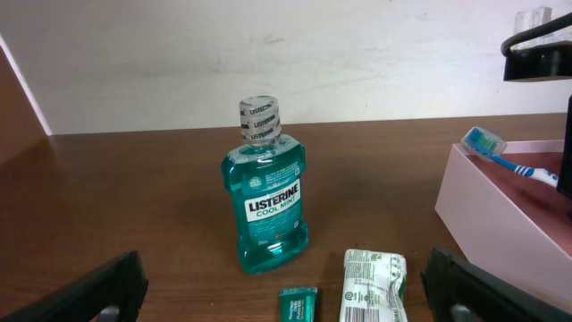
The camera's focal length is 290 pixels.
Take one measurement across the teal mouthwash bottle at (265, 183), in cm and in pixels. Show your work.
Real size: about 7.0 cm
Endpoints: (224, 185), (301, 183)
Size in the image = sqrt((301 - 224)^2 + (185 - 183)^2) = 77 px
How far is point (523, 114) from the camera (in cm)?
60.3
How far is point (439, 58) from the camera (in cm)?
55.3
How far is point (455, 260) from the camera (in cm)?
8.1
